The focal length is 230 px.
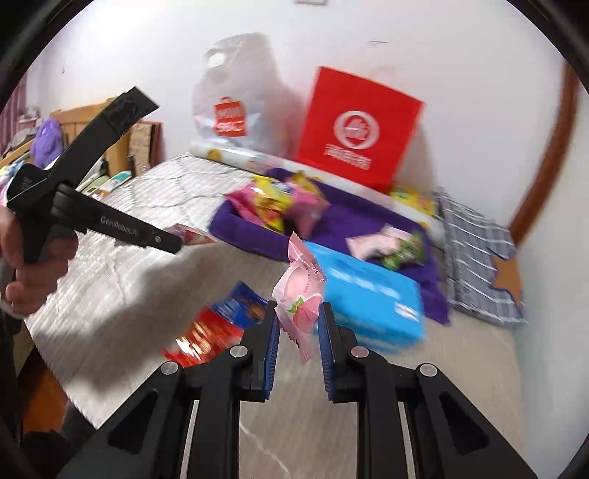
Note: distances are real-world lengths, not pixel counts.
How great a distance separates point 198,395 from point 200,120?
601mm

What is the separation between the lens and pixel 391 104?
1.169ft

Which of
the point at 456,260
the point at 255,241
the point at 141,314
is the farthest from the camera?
the point at 456,260

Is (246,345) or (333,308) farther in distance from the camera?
(333,308)

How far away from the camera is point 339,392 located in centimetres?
6.5

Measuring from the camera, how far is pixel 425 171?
0.523m

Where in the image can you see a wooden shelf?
(110, 147)

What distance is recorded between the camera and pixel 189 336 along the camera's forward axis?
0.187 m

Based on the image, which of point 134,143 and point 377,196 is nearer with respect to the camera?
point 377,196

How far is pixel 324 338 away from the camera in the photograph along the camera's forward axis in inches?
3.65

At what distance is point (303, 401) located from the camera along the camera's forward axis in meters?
0.186

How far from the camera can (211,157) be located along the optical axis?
0.484 metres

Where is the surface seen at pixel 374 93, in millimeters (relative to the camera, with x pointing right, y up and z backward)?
(149, 315, -355)

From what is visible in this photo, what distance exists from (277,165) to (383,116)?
0.810 ft

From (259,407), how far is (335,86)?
532 millimetres

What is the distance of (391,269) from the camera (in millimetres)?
338

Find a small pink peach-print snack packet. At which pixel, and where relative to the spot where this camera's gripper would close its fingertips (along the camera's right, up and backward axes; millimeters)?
[300,295], offset (-1, 13, 11)

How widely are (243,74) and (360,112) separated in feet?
0.842

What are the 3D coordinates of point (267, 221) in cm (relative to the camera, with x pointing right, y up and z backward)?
(-4.3, 4.0, -30.3)
